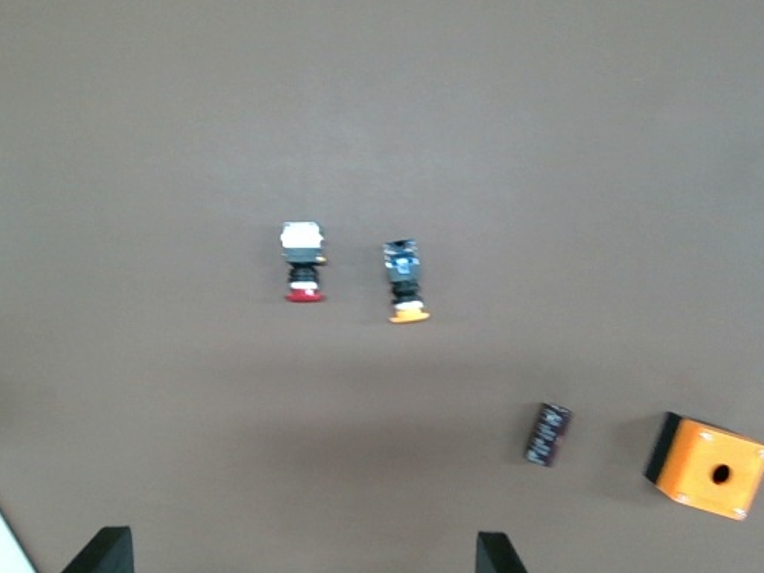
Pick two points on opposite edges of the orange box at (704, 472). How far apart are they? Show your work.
Physical size ≈ 7.9 cm
Edges: (693, 505), (720, 429)
Size in pixels = √((720 − 693)² + (505 − 429)²) = 81 px
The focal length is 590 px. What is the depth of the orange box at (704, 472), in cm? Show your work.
Depth = focal length × physical size / size in pixels = 590 × 7.9 / 81 = 57.5 cm
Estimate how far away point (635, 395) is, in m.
0.62
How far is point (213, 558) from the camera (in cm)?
65.9
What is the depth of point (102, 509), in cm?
65.4
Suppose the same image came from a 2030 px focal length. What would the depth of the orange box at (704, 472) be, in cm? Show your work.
Depth = focal length × physical size / size in pixels = 2030 × 7.9 / 81 = 198.0 cm
